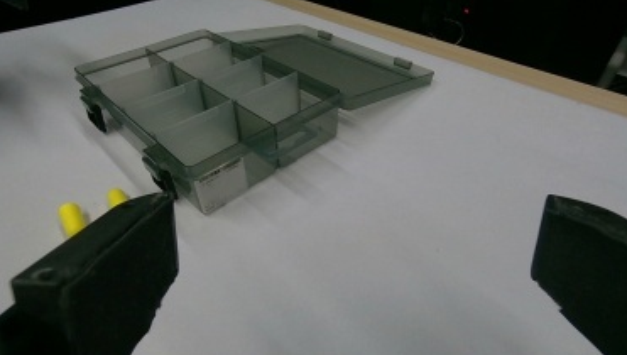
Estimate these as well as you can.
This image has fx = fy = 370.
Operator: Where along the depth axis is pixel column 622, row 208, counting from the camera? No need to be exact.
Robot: 9 inches.
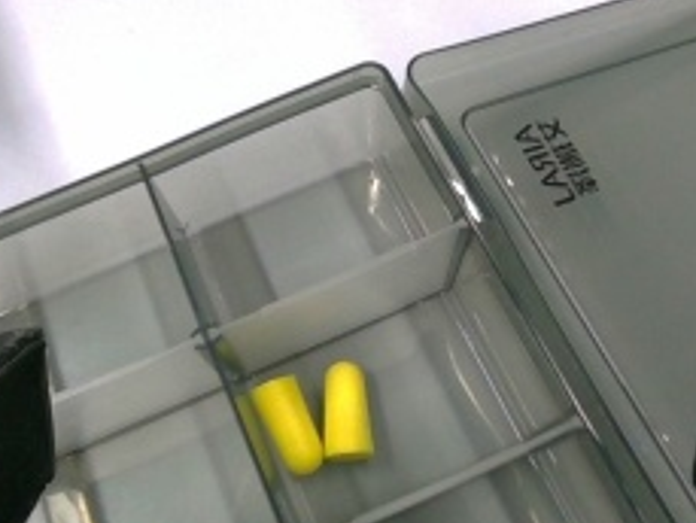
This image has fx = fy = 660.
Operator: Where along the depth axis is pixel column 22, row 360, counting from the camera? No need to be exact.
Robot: 3 inches.
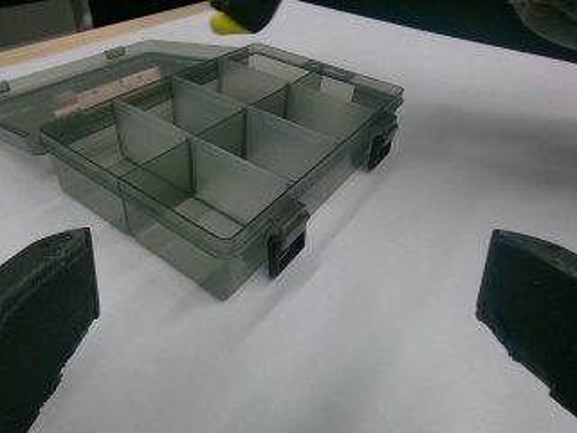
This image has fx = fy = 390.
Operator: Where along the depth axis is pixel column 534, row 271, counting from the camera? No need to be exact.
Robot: 3 inches.
